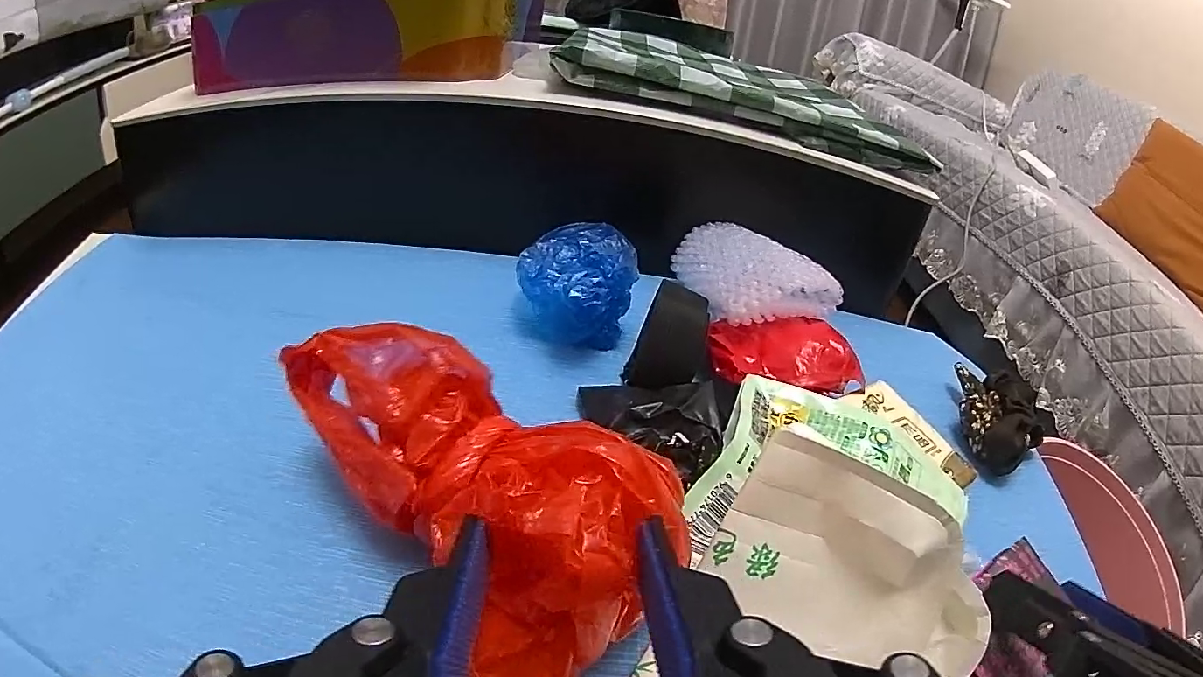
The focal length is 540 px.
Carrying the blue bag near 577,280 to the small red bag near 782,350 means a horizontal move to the right in the frame.
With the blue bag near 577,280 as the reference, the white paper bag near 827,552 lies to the right in the picture.
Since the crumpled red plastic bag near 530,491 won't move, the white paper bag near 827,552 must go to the left in the image to meet it.
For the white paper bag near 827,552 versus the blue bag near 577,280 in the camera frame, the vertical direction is down.
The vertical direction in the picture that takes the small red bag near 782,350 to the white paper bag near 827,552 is down.
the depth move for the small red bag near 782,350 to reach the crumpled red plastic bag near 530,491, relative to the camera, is closer
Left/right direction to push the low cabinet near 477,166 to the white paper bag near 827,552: right.
